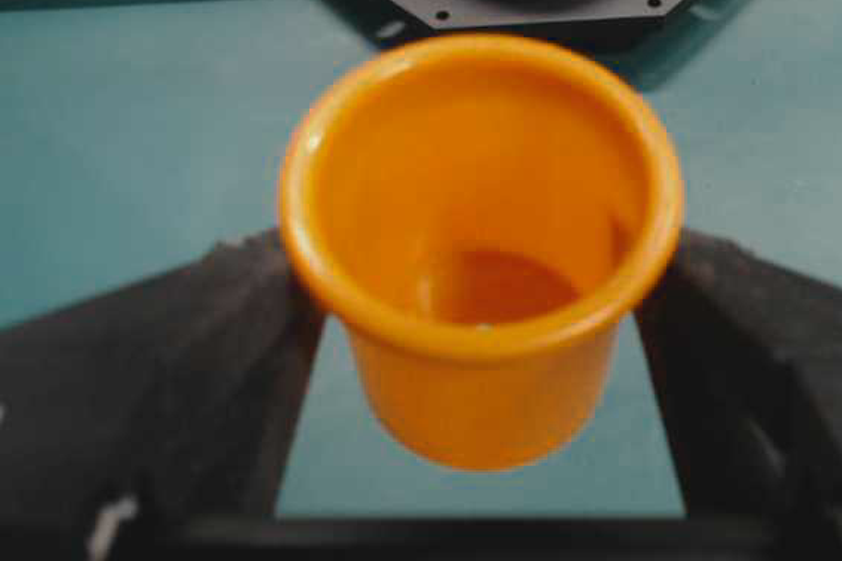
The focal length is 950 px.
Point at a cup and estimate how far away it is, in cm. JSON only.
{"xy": [481, 197], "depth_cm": 16.1}
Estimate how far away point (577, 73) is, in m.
0.141
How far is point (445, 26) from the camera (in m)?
0.341
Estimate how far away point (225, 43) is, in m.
0.368
